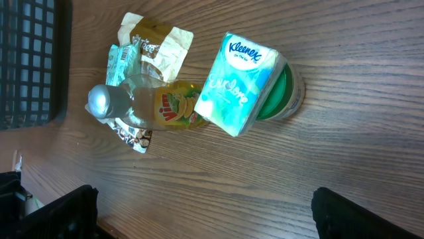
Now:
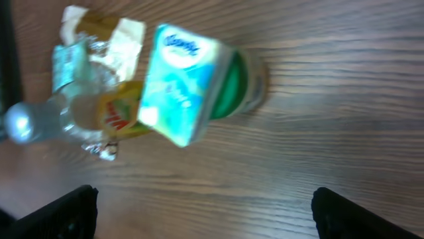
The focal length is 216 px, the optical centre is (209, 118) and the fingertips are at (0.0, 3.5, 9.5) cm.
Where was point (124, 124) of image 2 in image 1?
[172, 116]
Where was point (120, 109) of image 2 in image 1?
[172, 102]
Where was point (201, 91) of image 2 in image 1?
[257, 90]
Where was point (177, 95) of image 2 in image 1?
[236, 91]
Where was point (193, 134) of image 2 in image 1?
[243, 127]
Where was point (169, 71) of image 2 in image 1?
[232, 71]
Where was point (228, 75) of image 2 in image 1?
[277, 81]
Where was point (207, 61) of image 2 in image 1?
[266, 66]
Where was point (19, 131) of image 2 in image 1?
[98, 106]
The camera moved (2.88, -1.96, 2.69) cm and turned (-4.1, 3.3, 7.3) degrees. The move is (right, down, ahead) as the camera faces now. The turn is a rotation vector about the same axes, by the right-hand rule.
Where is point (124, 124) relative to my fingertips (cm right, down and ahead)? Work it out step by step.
Same point in image 1: (172, 116)
Lens distortion: small
Corrected for the turn = (172, 116) rotated by (4.1, -3.3, -7.3) degrees = (158, 106)
Disparity in x = 158 - 124 = 34 px
Pixels from centre = 158 - 209 = -51 px
Depth = (focal length * move right - pixels from centre * move ahead) / disparity = (216 * 2.88 - (-51) * 2.69) / 34 = (622.08 - (-137.19)) / 34 = 759.27 / 34 = 22.3 cm
Right of the camera = (x - centre x) * depth / focal length = (124 - 209) * 22.3 / 216 = -8.8 cm
Down from the camera = (y - centre y) * depth / focal length = (124 - 118) * 22.3 / 216 = 0.6 cm
Offset = (right, down, depth) - fingertips = (-8.8, 0.6, 22.3) - (0.0, 3.5, 9.5) = (-8.8, -2.9, 12.8) cm
Would closing now pinch that exact spot? no
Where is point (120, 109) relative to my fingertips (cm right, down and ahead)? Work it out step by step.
Same point in image 1: (172, 102)
Lens distortion: small
Corrected for the turn = (172, 102) rotated by (4.1, -3.3, -7.3) degrees = (156, 92)
Disparity in x = 156 - 120 = 36 px
Pixels from centre = 156 - 209 = -53 px
Depth = (focal length * move right - pixels from centre * move ahead) / disparity = (216 * 2.88 - (-53) * 2.69) / 36 = (622.08 - (-142.57)) / 36 = 764.65 / 36 = 21.2 cm
Right of the camera = (x - centre x) * depth / focal length = (120 - 209) * 21.2 / 216 = -8.7 cm
Down from the camera = (y - centre y) * depth / focal length = (109 - 118) * 21.2 / 216 = -0.9 cm
Offset = (right, down, depth) - fingertips = (-8.7, -0.9, 21.2) - (0.0, 3.5, 9.5) = (-8.7, -4.4, 11.7) cm
Would closing now pinch that exact spot? no
